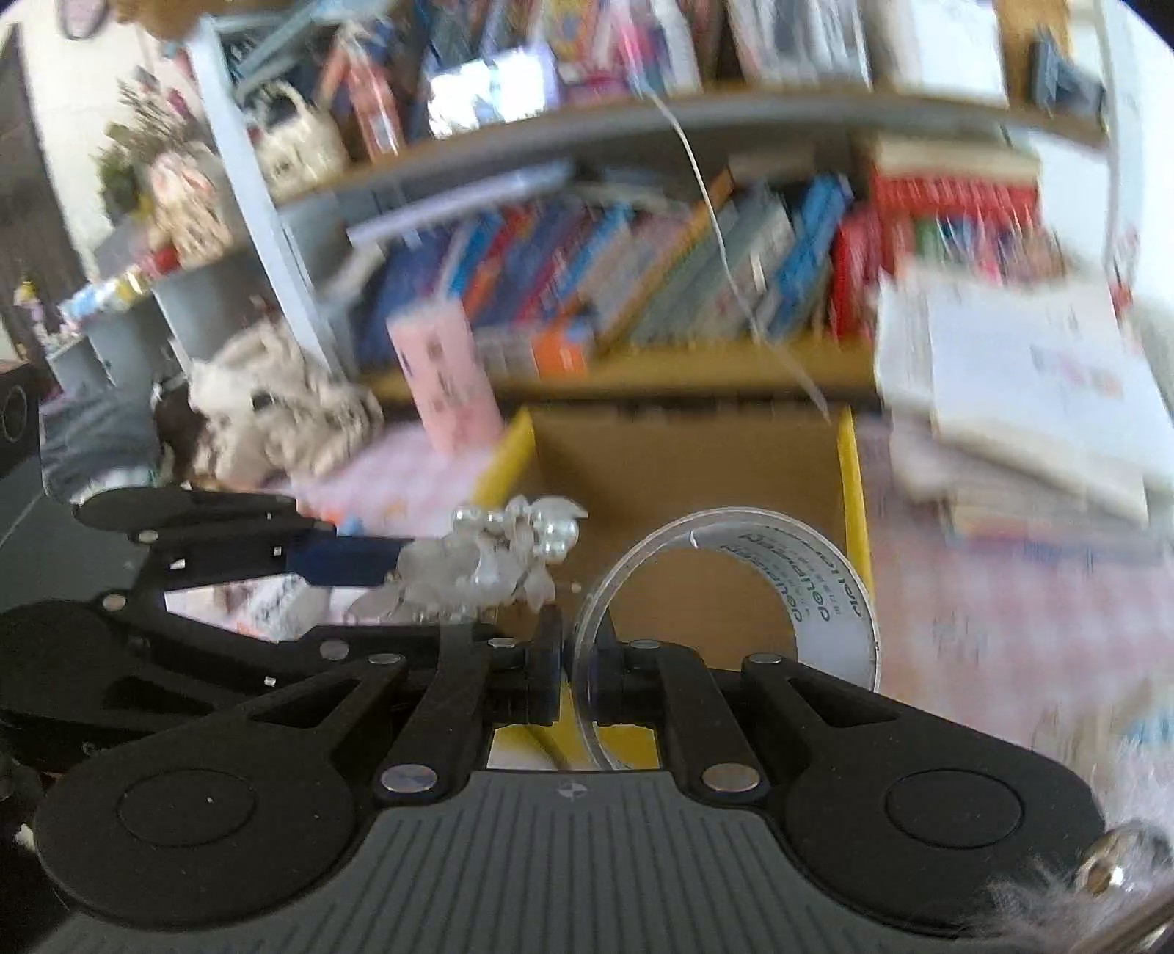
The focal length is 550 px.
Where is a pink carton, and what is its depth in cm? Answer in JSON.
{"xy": [430, 332], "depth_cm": 51.7}
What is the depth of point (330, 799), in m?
0.048
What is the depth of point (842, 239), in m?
0.475
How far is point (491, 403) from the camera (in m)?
0.602
